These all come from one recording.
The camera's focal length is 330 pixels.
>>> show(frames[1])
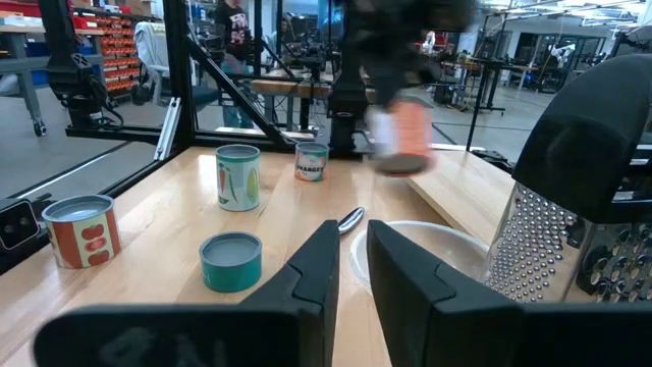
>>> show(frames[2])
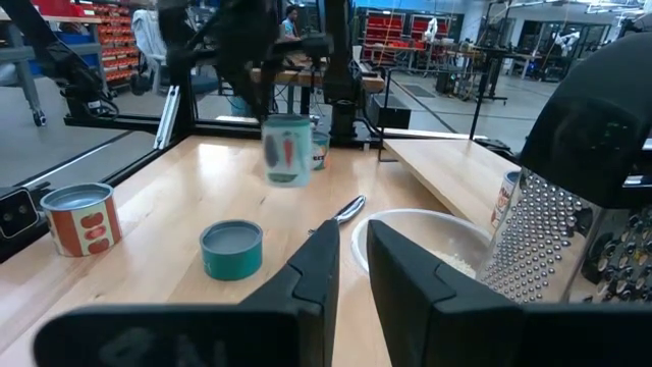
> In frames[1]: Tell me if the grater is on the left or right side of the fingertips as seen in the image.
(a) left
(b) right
b
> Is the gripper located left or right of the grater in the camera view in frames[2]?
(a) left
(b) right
a
